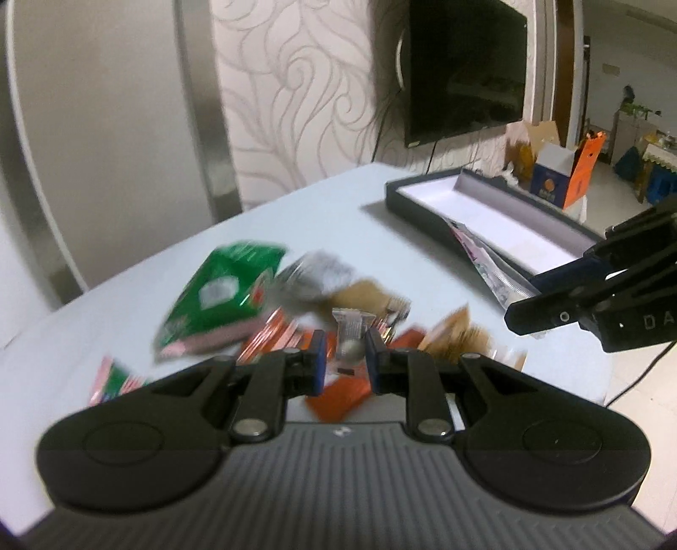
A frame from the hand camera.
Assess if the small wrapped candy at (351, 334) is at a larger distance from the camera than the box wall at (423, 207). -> no
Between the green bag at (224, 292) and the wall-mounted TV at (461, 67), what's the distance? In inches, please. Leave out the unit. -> 35.7
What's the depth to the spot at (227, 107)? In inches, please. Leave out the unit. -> 19.6
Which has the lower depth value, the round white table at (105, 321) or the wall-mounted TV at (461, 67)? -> round white table
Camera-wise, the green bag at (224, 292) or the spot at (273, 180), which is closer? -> green bag at (224, 292)
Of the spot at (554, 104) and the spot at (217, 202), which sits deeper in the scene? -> spot at (554, 104)
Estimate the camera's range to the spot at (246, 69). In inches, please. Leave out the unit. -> 19.0
